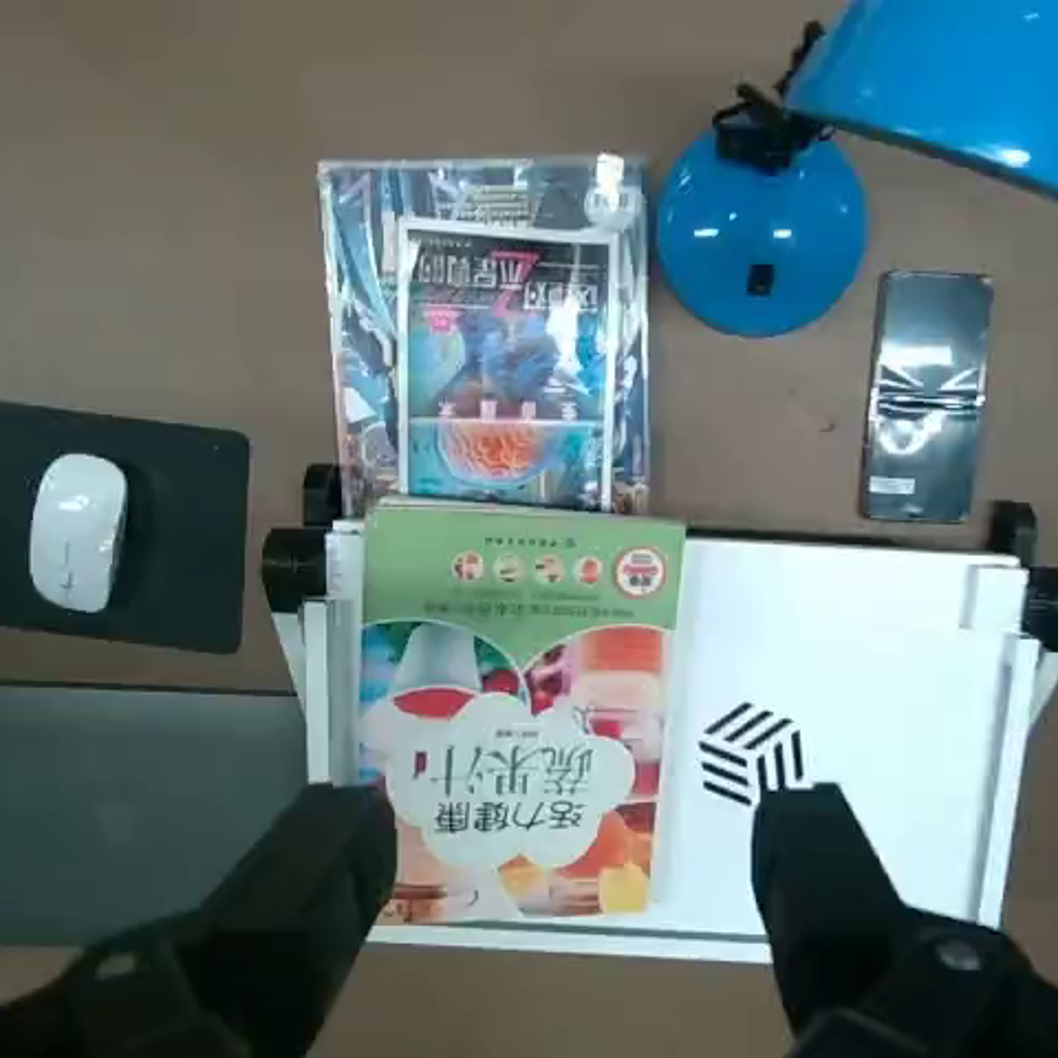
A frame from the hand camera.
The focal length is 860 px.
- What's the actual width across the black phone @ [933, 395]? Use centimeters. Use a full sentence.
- The real width of the black phone @ [933, 395] is roughly 7.8 cm.
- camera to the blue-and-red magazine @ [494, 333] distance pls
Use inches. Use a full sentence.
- Measured from the camera, the blue-and-red magazine @ [494, 333] is 21.7 in away.
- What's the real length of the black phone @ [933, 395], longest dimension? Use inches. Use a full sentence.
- The real-world length of the black phone @ [933, 395] comes to approximately 6.6 in.
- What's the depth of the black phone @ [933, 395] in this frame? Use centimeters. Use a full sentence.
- In camera coordinates, the black phone @ [933, 395] has a depth of 57.7 cm.
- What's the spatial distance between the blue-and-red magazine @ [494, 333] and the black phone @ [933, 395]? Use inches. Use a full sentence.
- Between the blue-and-red magazine @ [494, 333] and the black phone @ [933, 395], the distance is 11.7 in.
